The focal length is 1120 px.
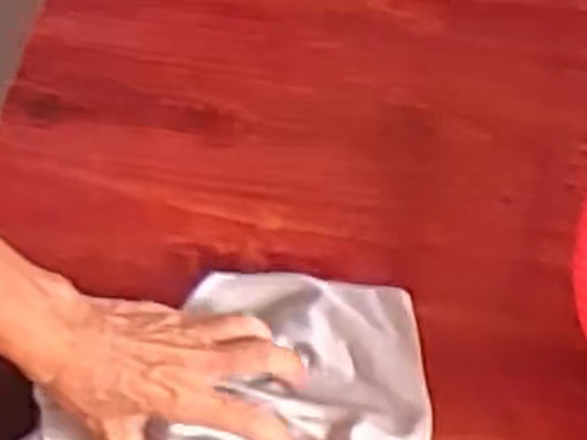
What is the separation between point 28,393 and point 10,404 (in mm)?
12

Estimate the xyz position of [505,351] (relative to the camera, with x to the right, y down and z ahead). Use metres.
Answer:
(0.123, 0.076, 0.640)

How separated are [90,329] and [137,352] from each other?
1.15 inches

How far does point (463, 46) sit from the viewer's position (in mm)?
758

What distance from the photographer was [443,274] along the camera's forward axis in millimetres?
672

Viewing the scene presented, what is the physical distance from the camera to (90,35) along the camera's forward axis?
80.2 cm

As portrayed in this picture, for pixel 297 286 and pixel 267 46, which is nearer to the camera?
pixel 297 286

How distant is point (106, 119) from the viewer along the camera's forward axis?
0.76 meters

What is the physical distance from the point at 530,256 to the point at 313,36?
0.736 feet

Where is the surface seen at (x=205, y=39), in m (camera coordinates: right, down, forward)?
(-0.060, -0.124, 0.789)

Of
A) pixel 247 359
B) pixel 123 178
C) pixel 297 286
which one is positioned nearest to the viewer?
pixel 247 359

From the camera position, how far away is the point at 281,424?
62.1 cm

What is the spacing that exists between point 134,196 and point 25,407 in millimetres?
151

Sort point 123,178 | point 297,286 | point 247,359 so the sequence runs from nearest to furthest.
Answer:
point 247,359
point 297,286
point 123,178

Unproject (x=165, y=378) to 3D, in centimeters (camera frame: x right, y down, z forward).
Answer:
(-6.6, 8.2, 58.4)

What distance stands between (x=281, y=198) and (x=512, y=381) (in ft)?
0.62

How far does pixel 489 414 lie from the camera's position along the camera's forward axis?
625 millimetres

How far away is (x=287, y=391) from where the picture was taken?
63.0cm

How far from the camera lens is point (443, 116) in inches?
28.66

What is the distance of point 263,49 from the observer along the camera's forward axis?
2.552 ft

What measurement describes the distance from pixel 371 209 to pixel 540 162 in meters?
0.11
